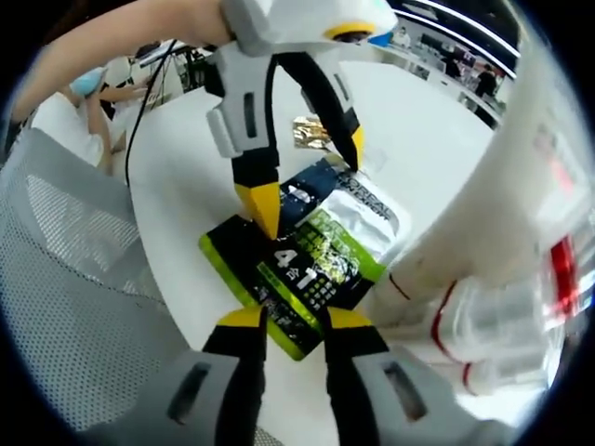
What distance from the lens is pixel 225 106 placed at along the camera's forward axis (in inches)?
3.27

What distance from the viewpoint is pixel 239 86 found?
8.1 cm

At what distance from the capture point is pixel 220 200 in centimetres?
16.7

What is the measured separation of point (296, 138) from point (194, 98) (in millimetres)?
262

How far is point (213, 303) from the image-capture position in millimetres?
122

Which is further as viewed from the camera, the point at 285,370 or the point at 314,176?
the point at 314,176

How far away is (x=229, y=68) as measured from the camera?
7.3 cm

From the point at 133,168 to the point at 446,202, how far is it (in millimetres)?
405

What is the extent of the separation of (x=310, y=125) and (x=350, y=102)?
0.10 meters

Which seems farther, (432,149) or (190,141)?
(432,149)

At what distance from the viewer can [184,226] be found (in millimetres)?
151

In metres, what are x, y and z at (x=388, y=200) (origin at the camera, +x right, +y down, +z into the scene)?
(0.090, -0.022, 0.176)

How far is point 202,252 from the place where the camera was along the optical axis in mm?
141

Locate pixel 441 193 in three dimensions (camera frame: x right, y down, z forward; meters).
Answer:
(0.178, -0.036, 0.191)

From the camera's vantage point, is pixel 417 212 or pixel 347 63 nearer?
pixel 417 212

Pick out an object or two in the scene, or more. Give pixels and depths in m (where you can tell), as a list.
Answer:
- sachet (311, 266): 0.138 m
- white bottle (482, 232)
- gold foil packet (311, 136): 0.222 m
- person (84, 93)

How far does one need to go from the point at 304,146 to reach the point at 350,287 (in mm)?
158

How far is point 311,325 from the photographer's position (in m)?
0.12
